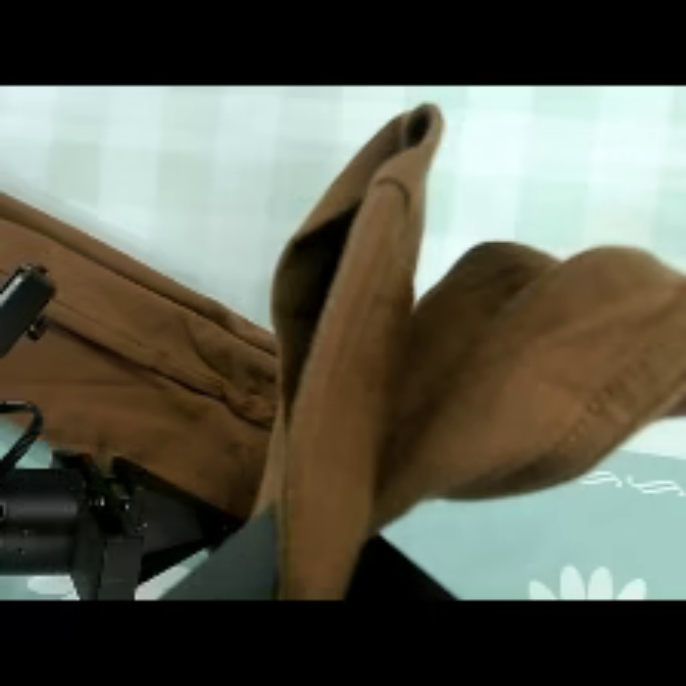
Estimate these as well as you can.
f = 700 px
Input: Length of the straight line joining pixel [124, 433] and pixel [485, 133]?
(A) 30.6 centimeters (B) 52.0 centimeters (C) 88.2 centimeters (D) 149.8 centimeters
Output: A
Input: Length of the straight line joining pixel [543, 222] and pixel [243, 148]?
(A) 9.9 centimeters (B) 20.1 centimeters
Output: B
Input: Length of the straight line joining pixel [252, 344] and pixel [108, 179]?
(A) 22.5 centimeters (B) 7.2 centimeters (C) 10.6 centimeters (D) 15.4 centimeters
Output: D
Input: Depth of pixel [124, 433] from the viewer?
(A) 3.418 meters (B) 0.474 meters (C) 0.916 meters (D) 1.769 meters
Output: B
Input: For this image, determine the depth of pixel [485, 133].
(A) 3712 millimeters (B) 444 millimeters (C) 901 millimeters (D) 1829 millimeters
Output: B
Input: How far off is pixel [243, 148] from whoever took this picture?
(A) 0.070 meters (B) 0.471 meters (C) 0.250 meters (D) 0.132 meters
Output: B
